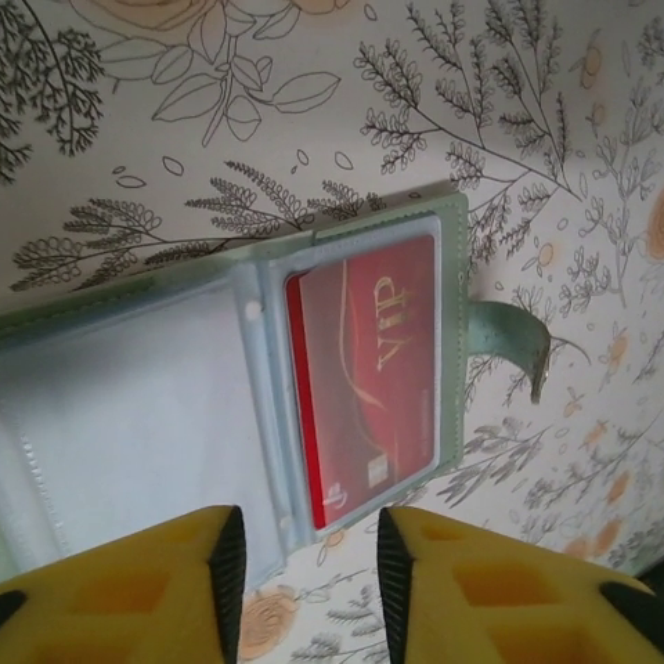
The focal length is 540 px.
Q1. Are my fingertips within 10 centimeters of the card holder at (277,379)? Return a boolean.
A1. true

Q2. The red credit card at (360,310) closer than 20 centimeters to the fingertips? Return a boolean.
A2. true

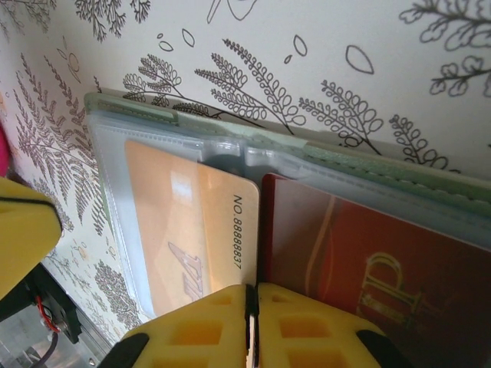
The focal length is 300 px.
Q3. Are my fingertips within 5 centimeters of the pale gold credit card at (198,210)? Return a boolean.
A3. true

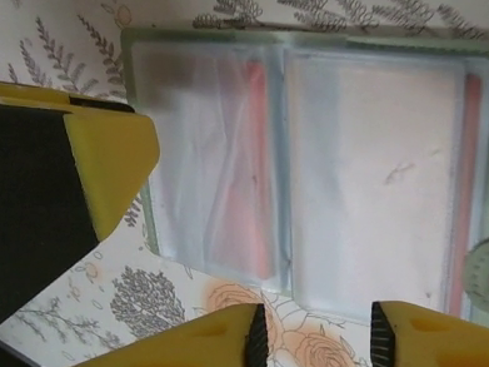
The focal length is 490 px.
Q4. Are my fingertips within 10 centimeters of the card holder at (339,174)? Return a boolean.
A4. true

